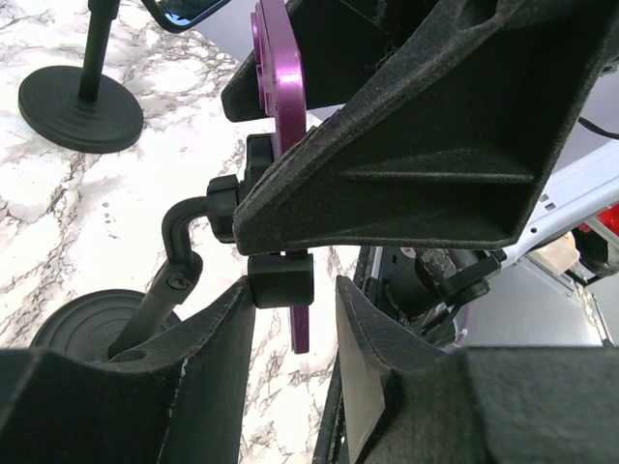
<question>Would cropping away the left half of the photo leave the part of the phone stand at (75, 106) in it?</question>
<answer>No.</answer>
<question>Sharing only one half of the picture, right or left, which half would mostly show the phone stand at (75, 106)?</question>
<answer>Left.</answer>
